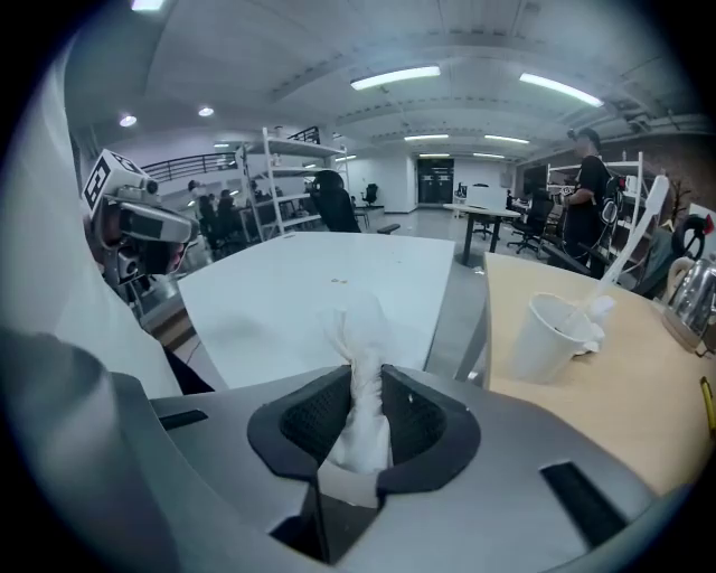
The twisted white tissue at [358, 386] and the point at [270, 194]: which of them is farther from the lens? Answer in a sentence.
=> Looking at the twisted white tissue at [358, 386] and the point at [270, 194], the one further back is the point at [270, 194].
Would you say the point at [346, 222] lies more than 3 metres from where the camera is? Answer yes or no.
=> No
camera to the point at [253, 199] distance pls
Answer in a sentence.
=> The z-distance from the camera to the point at [253, 199] is 2.19 metres.
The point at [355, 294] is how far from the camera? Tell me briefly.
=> The camera depth at the point at [355, 294] is 0.27 metres.
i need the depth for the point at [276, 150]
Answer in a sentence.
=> From the lens, the point at [276, 150] is about 2.05 metres away.
